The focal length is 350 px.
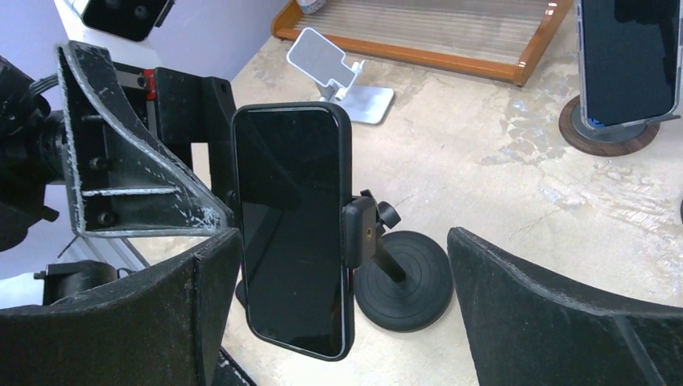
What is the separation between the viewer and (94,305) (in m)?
0.068

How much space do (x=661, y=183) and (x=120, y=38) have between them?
48.4cm

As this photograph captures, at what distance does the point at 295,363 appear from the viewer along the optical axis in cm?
39.5

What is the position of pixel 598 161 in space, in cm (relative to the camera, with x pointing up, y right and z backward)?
(4.1, 27.3, -37.9)

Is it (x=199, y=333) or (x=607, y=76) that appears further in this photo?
(x=607, y=76)

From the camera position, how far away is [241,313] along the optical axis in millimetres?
450

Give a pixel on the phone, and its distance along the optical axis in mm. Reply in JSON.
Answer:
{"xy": [294, 225], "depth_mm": 200}

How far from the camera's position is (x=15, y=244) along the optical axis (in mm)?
268

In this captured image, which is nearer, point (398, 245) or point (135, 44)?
point (135, 44)

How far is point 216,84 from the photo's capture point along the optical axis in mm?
254

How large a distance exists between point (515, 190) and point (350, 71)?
10.86 inches

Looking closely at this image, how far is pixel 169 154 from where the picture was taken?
179mm

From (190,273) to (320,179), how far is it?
0.320 feet

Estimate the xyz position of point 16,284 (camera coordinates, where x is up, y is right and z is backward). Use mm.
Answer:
(-88, -340, -355)

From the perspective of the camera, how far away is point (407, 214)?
431 millimetres

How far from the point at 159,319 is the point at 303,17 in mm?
750

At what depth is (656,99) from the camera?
31.9 centimetres
